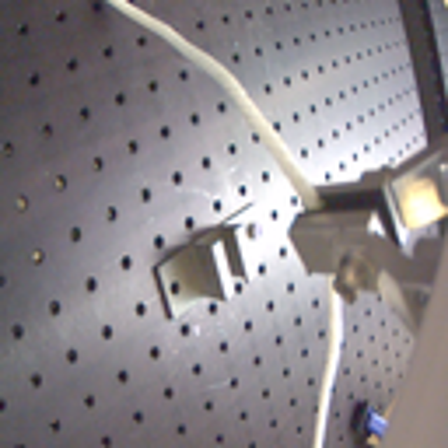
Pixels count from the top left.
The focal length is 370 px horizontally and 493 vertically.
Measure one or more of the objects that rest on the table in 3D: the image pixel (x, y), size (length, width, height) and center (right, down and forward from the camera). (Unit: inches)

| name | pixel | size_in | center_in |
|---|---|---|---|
| metal bracket | [222, 260] | [3.3, 1.5, 1.2] | [0.0, 0.8, 9.6] |

